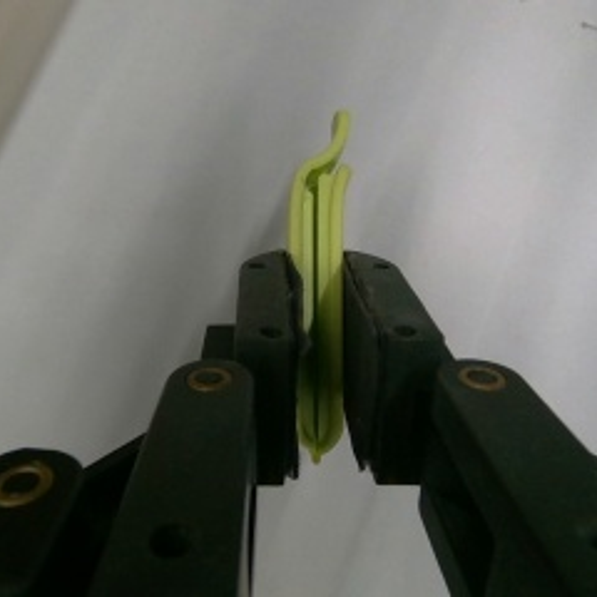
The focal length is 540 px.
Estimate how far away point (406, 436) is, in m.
0.078
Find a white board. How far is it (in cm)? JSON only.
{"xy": [560, 187], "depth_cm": 13.5}
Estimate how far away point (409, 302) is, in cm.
8.5
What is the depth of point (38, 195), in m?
0.149
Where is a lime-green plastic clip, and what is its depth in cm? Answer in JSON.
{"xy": [324, 262], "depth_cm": 9.1}
